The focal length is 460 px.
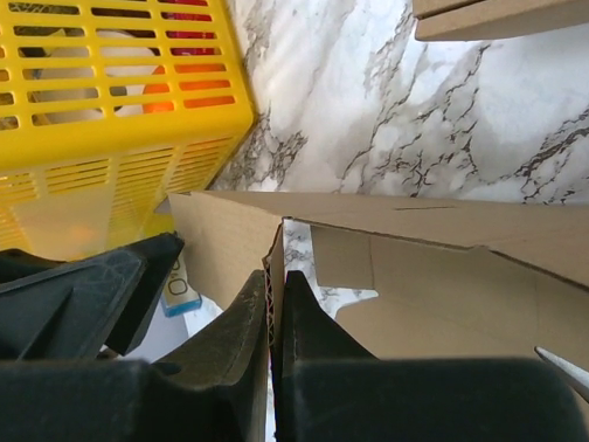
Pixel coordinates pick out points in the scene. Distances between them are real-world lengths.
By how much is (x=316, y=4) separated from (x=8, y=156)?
0.667 feet

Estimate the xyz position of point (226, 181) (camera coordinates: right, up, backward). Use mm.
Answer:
(-70, 40, -474)

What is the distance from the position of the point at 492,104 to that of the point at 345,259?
140mm

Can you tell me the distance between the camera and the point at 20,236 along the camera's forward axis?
1.324 feet

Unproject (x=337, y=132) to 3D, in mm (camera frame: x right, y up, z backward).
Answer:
(26, 54, -279)

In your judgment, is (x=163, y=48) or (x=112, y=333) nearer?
(x=112, y=333)

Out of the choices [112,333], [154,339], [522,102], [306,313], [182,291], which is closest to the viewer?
[306,313]

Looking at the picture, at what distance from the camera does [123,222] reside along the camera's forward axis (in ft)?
1.646

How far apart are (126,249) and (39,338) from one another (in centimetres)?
5.7

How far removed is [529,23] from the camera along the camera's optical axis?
0.129 meters

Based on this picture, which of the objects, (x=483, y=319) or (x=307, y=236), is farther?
(x=307, y=236)

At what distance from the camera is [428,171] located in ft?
0.716

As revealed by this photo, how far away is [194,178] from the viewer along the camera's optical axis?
1.460 ft

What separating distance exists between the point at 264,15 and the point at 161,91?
0.306ft

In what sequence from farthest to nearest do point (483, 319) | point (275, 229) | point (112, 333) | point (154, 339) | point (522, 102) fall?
point (154, 339) → point (112, 333) → point (483, 319) → point (522, 102) → point (275, 229)

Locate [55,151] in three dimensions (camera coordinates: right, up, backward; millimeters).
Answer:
(-149, 43, -286)

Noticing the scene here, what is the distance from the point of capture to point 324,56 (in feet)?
0.907

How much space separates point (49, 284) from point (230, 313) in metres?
0.142

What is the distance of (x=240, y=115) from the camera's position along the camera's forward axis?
0.356 metres

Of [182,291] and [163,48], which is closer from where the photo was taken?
[163,48]

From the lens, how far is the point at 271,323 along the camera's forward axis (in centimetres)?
11.2

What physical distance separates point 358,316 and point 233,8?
0.872 ft

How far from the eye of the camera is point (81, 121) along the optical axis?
29.4cm
